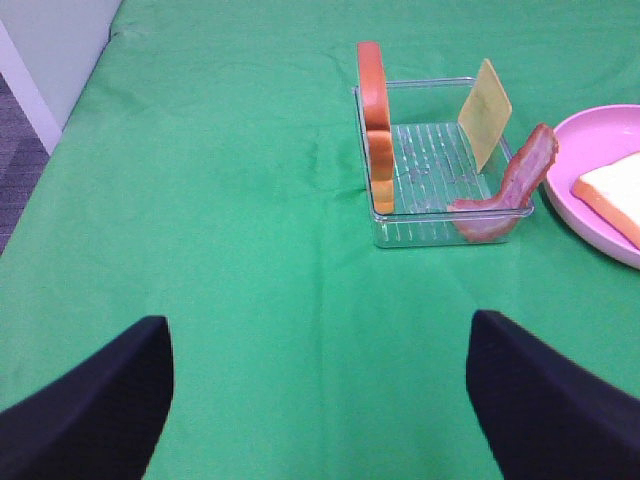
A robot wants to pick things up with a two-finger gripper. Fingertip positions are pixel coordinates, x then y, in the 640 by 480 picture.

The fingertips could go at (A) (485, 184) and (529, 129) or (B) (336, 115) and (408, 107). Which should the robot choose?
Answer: B

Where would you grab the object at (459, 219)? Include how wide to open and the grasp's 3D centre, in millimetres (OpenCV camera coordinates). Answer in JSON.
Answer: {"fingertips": [[456, 146], [562, 165]], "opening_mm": 85, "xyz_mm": [161, -52, 419]}

